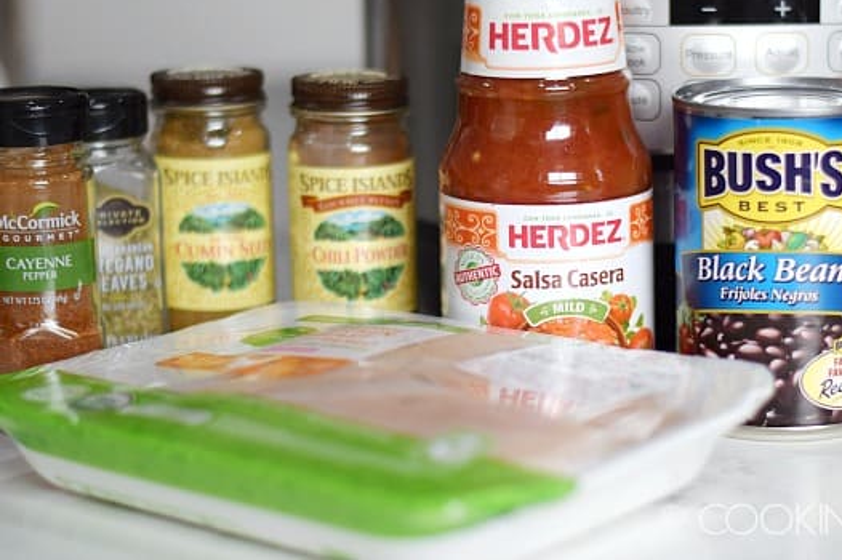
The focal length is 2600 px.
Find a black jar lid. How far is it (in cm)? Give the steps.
Pixel: (348, 92)
Edges: (292, 90), (404, 92)
Size in pixels = sqrt((404 - 292)^2 + (92 - 90)^2) = 112 px
Actual size: about 4.4 cm
Distance from the camera = focal length * actual size / size in pixels = 2600 * 4.4 / 112 = 102.1 cm
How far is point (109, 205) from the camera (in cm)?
103.2
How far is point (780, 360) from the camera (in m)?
0.913
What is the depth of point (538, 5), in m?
0.926
